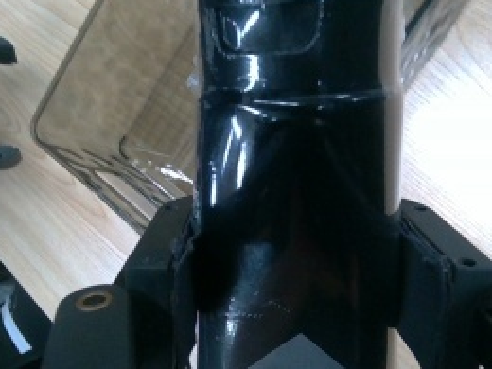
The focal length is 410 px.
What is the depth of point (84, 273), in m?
0.32
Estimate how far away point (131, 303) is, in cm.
6.8
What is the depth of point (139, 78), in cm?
27.8
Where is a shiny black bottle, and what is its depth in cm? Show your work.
Position in the image: (294, 262)
Opposite edges: (195, 204), (396, 204)
Apparent size = 396 − 195 = 201 px
Physical size ≈ 4.0 cm
Depth = focal length × physical size ÷ apparent size = 410 × 4.0 ÷ 201 = 8.2 cm
